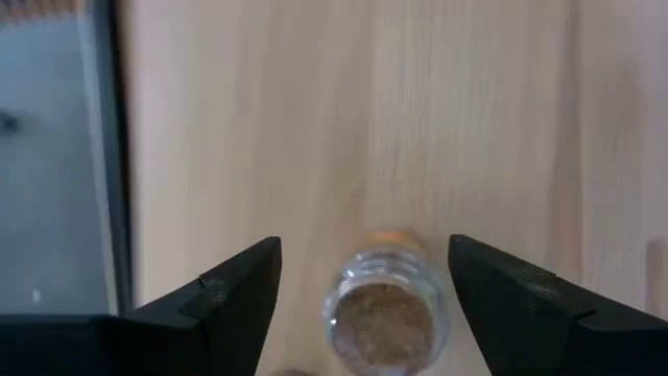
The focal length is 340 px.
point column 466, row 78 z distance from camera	13.7 cm
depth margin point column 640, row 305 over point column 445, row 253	11.9 cm
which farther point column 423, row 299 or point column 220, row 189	point column 220, row 189
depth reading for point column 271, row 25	14.9 cm
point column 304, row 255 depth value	15.6 cm
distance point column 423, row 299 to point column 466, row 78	9.1 cm
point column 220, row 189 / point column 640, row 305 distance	32.6 cm
